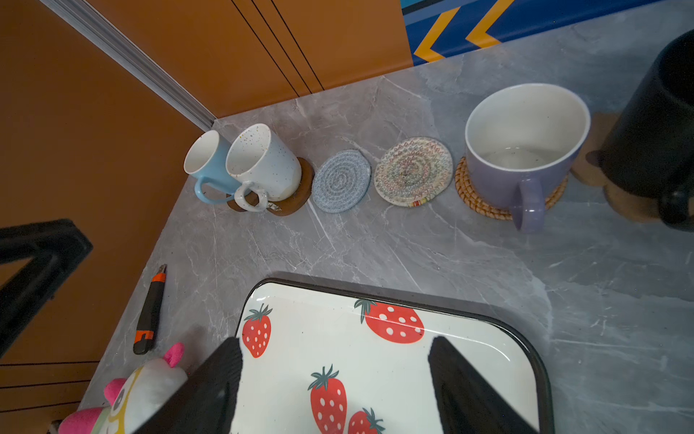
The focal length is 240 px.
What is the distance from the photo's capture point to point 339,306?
1.015 feet

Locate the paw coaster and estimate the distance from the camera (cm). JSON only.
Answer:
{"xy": [590, 165], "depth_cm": 24.9}

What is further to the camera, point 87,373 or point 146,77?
point 146,77

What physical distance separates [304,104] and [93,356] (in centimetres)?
70.0

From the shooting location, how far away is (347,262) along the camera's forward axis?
336 millimetres

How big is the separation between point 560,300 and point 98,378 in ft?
2.49

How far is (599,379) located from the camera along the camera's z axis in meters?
0.19

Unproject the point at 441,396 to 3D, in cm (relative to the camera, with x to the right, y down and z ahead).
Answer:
(3.6, 6.1, 8.5)

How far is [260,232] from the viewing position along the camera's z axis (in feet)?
1.44

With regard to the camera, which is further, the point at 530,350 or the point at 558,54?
the point at 558,54

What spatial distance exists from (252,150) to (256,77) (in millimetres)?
258

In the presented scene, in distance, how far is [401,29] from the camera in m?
0.41

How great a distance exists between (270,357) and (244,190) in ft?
0.71

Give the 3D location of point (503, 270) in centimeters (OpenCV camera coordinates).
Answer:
(17.1, 5.9, 25.1)

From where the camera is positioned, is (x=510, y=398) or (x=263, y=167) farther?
(x=263, y=167)

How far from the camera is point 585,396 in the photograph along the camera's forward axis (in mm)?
193

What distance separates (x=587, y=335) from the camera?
0.675 ft

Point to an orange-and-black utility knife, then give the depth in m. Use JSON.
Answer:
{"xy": [150, 311], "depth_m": 0.462}

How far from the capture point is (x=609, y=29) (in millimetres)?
301
